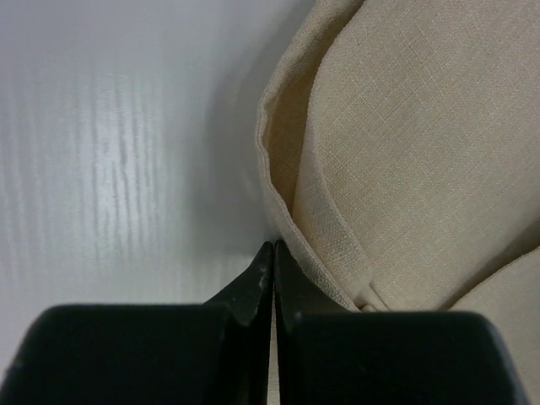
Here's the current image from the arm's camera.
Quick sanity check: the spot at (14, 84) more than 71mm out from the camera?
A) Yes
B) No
A) Yes

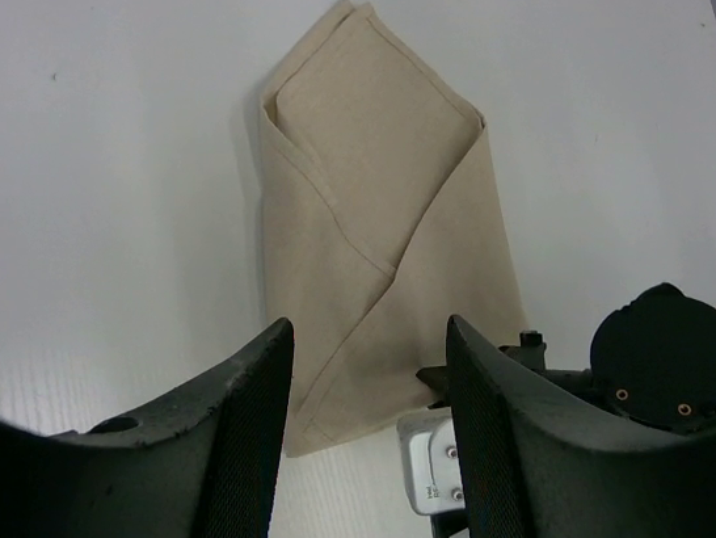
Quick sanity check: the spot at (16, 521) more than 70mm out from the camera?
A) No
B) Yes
A) No

